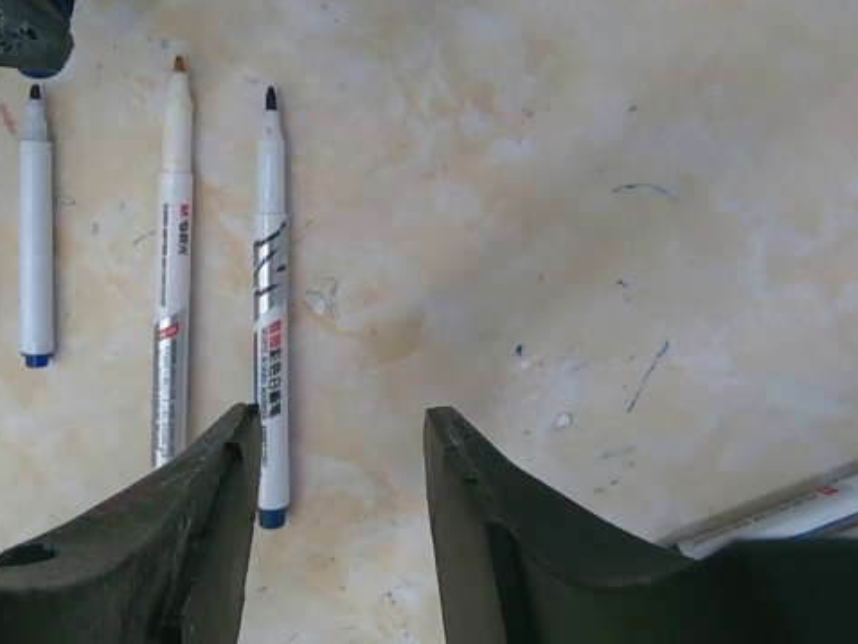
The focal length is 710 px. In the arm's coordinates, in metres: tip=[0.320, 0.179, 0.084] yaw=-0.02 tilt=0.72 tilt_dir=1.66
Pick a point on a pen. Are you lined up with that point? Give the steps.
Pen: pixel (268, 254)
Where the gripper would land, going straight down: (370, 347)
Offset right in the image ≈ -0.030 m
Offset up in the image ≈ 0.029 m
Image right, in the arm's axes = (cos(yaw), sin(yaw)) = (cos(-0.02), sin(-0.02)) = (1.000, -0.020)
Image up, in the arm's axes = (-sin(yaw), cos(yaw)) = (0.020, 1.000)
Move = offset right × image right + offset up × image up = -0.030 × (1.000, -0.020) + 0.029 × (0.020, 1.000) = (-0.029, 0.030) m
Target = tip + move = (0.320, 0.179) + (-0.029, 0.030) = (0.291, 0.209) m
Length of the move = √((-0.029)² + 0.030²) = 0.042 m
Lined up (within 0.02 m)? 0.042 ≥ 0.02, so no
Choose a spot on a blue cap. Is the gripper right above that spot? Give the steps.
Blue cap: pixel (281, 511)
Where the gripper would land, going straight down: (370, 347)
Offset right in the image ≈ -0.027 m
Offset up in the image ≈ -0.053 m
Image right, in the arm's axes = (cos(yaw), sin(yaw)) = (cos(-0.02), sin(-0.02)) = (1.000, -0.020)
Image up, in the arm's axes = (-sin(yaw), cos(yaw)) = (0.020, 1.000)
Move = offset right × image right + offset up × image up = -0.027 × (1.000, -0.020) + (-0.053) × (0.020, 1.000) = (-0.028, -0.052) m
Target = tip + move = (0.320, 0.179) + (-0.028, -0.052) = (0.292, 0.127) m
Length of the move = √((-0.028)² + (-0.052)²) = 0.059 m
Lined up (within 0.02 m)? 0.059 ≥ 0.02, so no
